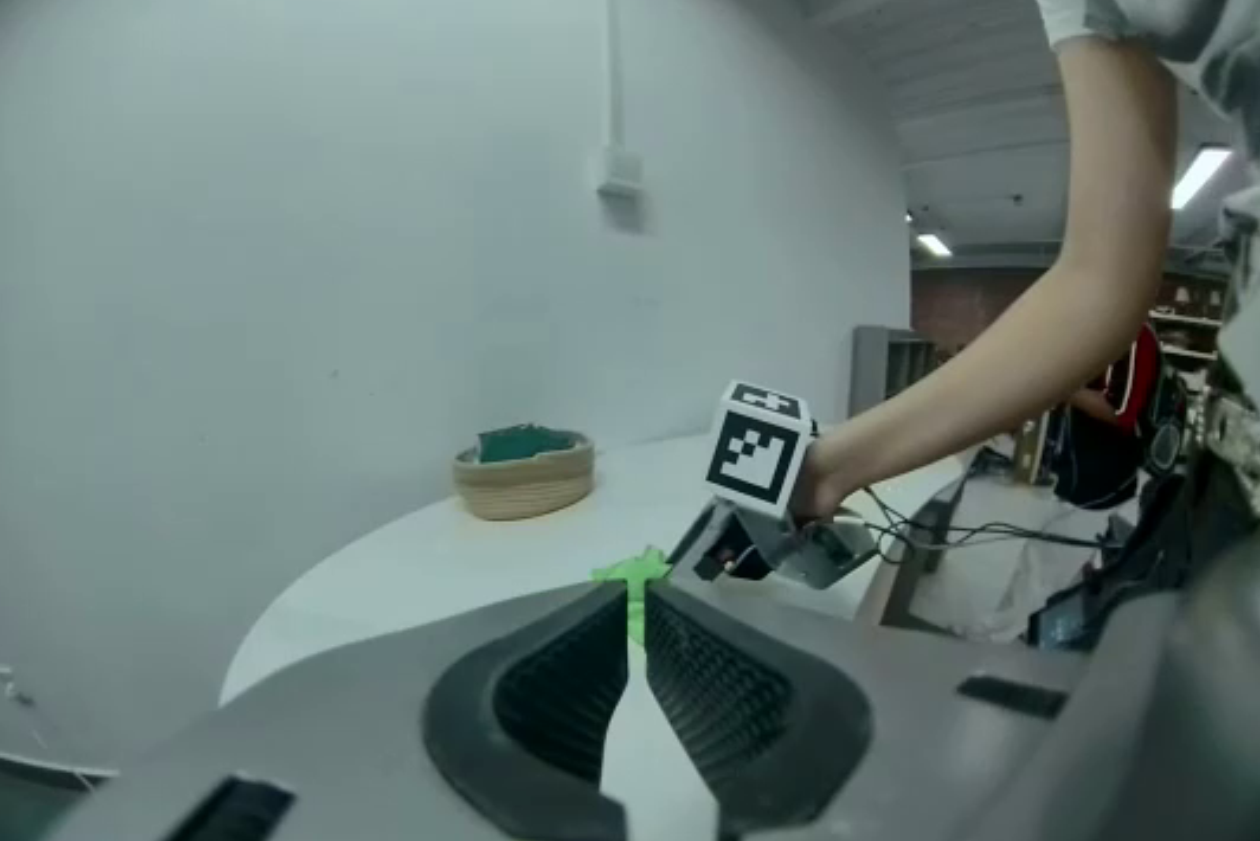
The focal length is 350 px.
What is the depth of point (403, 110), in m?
0.454
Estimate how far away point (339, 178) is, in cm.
42.7
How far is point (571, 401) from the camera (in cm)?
70.0
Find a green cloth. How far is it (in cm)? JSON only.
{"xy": [650, 565], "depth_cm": 31.3}
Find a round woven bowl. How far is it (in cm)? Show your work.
Pixel: (538, 484)
Endpoints: (457, 488), (593, 470)
Apparent span = √((593 − 457)² + (488 − 470)²) = 137 px
Physical span ≈ 20.4 cm
Distance from the camera = focal length × physical span / apparent span = 350 × 20.4 / 137 = 52.1 cm
